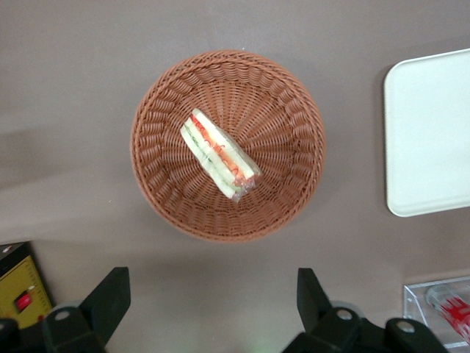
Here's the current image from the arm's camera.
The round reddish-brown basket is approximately 288 mm in width.
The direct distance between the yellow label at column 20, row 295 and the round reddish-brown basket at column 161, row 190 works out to 306 mm.
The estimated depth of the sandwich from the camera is 383 mm.
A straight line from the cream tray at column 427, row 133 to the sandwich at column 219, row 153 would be 357 mm long.
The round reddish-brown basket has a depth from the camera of 460 mm.
